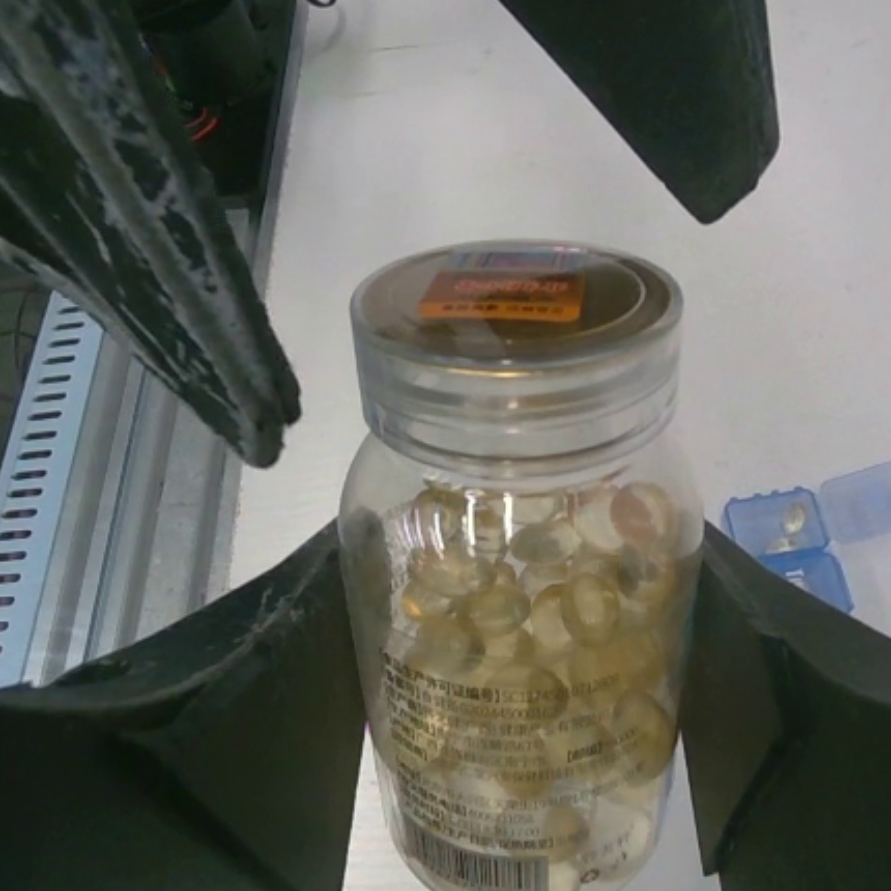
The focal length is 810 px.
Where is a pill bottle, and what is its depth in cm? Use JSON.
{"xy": [519, 525], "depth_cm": 9.5}
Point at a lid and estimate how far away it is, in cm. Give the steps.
Position in the image: (523, 351)
Opposite edges: (357, 357), (676, 357)
Apparent span = 676 - 357 = 319 px
Real span ~ 3.7 cm
Distance from the camera = focal length * real span / apparent span = 810 * 3.7 / 319 = 9.4 cm
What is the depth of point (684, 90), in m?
0.116
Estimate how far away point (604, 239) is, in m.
0.431
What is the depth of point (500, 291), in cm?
9.5
